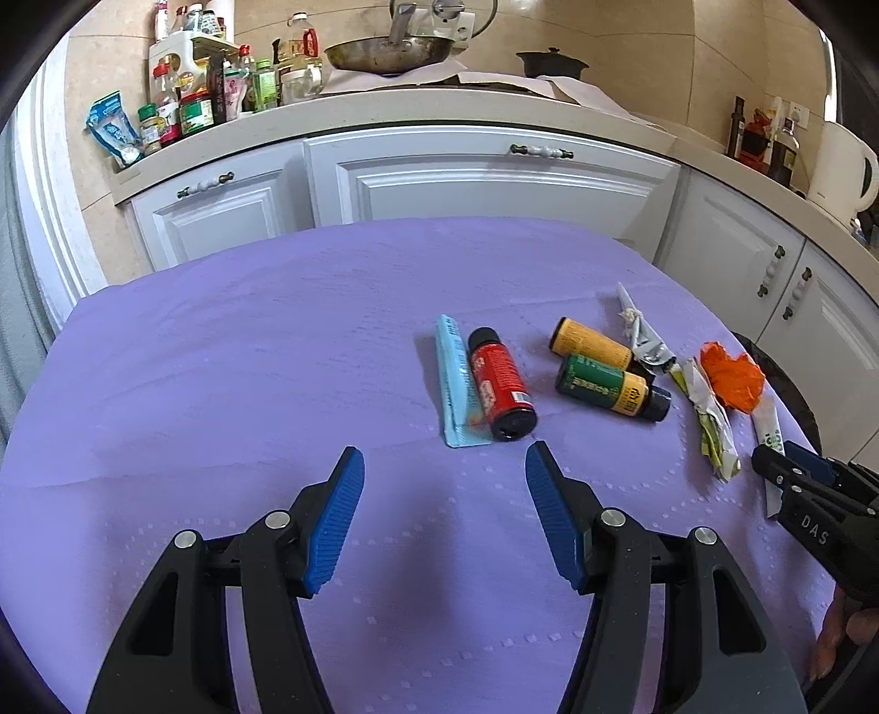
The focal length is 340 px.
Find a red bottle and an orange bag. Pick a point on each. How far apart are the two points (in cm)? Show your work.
Red bottle: at (508, 407), depth ≈ 15.1 cm
Orange bag: at (724, 378), depth ≈ 15.9 cm
Offset across the image ≈ 15.0 cm
Depth offset = 15.9 − 15.1 = 0.8 cm
Total distance = √(offset across the image² + depth offset²) = √(15.0² + 0.8²) = 15.0 cm
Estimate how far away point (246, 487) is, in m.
0.137
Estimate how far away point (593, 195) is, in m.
0.556
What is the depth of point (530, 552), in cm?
12.2
